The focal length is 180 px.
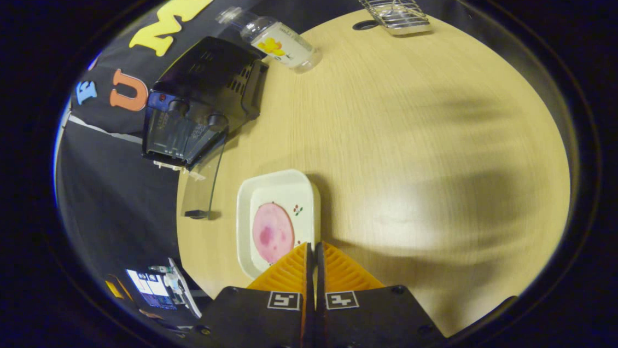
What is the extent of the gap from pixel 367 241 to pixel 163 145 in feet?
1.879

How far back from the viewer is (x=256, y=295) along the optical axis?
62 millimetres

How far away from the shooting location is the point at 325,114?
200 millimetres

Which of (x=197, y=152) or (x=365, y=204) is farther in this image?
(x=197, y=152)

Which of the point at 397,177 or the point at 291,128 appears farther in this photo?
the point at 291,128

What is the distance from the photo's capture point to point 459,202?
9.4cm

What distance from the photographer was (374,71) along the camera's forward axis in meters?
0.166

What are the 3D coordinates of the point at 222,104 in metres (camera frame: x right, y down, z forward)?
(-0.140, -0.127, 0.239)

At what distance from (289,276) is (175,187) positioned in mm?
1214

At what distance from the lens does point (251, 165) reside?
275mm

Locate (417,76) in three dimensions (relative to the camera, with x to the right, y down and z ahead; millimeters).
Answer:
(111, -115, 131)

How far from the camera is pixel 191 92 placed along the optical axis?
0.196m

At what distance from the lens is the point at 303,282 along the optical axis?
0.285 ft

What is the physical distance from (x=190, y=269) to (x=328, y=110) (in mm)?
793

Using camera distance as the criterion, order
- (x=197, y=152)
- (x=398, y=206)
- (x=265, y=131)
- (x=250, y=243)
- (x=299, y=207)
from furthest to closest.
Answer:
(x=197, y=152), (x=265, y=131), (x=250, y=243), (x=299, y=207), (x=398, y=206)

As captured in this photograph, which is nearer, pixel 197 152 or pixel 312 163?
pixel 312 163

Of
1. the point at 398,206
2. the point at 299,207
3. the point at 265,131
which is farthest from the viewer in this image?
the point at 265,131

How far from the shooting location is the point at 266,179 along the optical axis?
20.1cm

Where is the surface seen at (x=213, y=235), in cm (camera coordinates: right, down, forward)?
(-21.4, 15.3, 33.2)

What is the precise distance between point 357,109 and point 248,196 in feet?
0.604

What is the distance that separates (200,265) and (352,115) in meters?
0.578

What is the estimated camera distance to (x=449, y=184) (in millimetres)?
103

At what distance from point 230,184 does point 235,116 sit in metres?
0.142
